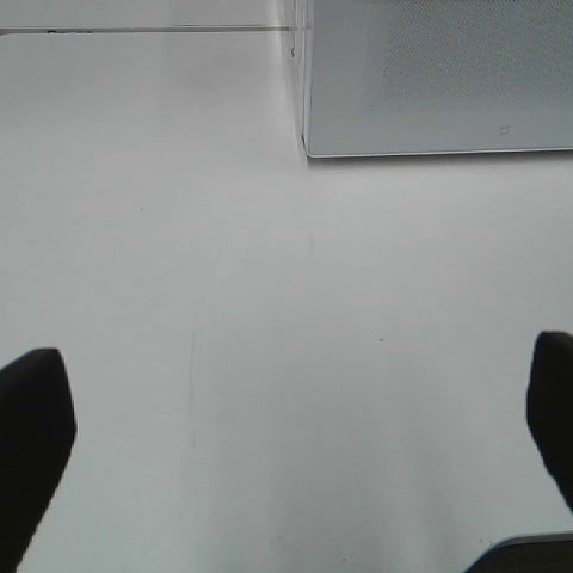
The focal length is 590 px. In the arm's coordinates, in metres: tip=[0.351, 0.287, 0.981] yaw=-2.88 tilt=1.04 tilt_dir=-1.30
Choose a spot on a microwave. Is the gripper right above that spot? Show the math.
Microwave: at (398, 76)
Going straight down, the gripper lands: below the picture
Error right in the picture ≈ 0.080 m
Error up in the picture ≈ 0.370 m
Picture right, in the arm's axes = (cos(yaw), sin(yaw)) = (cos(-2.88), sin(-2.88)) = (-0.966, -0.259)
Picture up, in the arm's axes = (-sin(yaw), cos(yaw)) = (0.259, -0.966)
Move = error right × picture right + error up × picture up = 0.080 × (-0.966, -0.259) + 0.370 × (0.259, -0.966) = (0.019, -0.378) m
Target = tip + move = (0.351, 0.287) + (0.019, -0.378) = (0.370, -0.091) m
Distance to move = √(0.019² + (-0.378)²) = 0.378 m
Lined up (within 0.02 m)? 0.378 ≥ 0.02, so no
